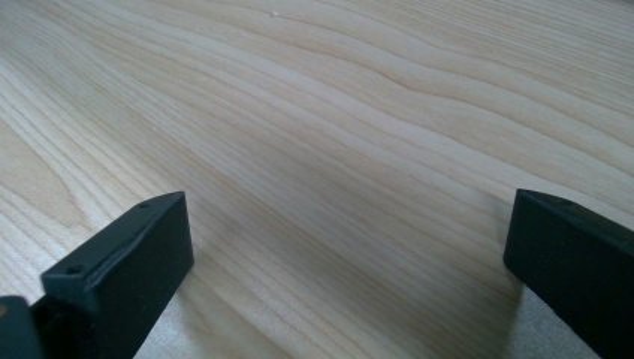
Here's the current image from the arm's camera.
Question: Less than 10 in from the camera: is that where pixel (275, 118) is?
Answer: Yes

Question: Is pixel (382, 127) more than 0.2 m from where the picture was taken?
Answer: No

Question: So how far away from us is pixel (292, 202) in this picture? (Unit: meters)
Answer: Estimated at 0.102 m.

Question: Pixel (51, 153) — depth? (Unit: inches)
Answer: The camera is 4.4 in from pixel (51, 153).

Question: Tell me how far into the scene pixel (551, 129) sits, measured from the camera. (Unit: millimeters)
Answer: Somewhere near 115 mm.

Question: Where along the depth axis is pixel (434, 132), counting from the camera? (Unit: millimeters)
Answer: That's 115 mm.

